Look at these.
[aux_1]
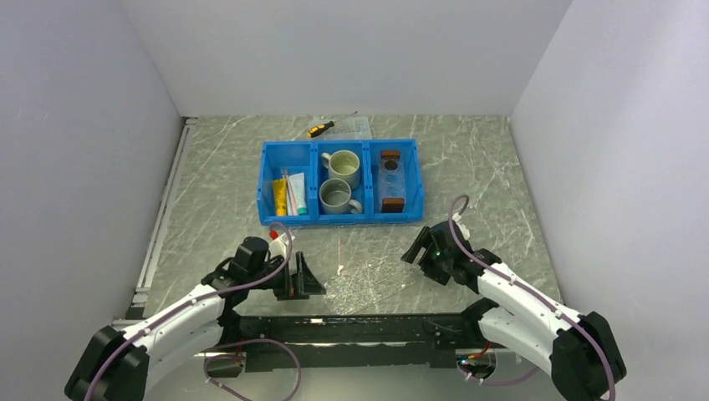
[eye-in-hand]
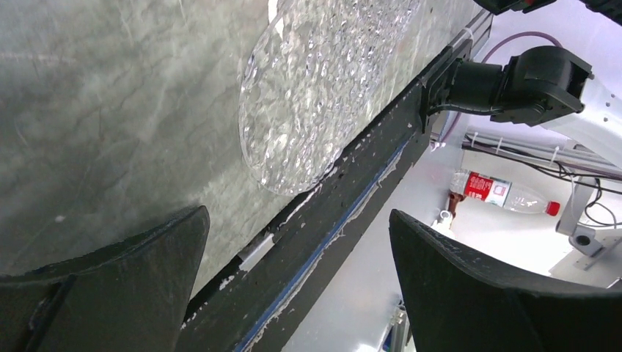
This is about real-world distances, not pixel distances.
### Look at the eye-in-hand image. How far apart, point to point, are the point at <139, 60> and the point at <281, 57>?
~0.077 m

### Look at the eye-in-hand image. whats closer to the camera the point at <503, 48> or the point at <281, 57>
The point at <281, 57>

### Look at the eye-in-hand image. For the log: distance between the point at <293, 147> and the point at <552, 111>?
~0.346 m

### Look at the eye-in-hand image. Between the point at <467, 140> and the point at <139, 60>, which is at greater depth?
The point at <467, 140>

